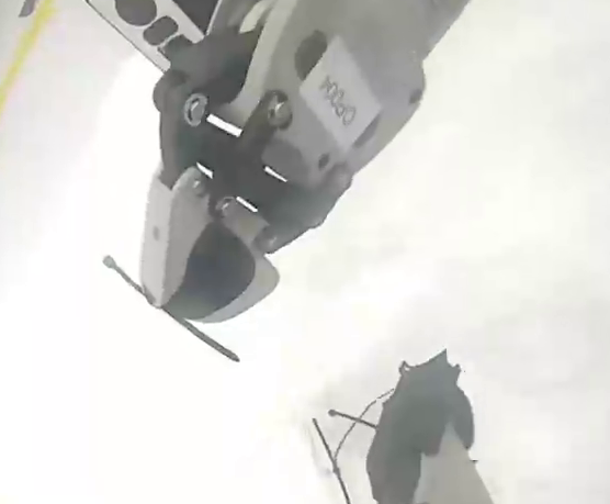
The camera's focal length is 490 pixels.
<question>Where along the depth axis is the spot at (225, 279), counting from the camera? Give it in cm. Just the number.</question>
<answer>18.3</answer>
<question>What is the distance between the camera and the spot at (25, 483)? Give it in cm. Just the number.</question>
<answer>41.3</answer>
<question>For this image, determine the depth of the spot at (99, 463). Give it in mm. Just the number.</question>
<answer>403</answer>
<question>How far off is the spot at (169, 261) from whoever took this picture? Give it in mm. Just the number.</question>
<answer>172</answer>
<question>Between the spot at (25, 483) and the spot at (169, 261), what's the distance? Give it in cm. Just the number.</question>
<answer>40.7</answer>
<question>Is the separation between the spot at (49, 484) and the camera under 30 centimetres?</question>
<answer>No.</answer>
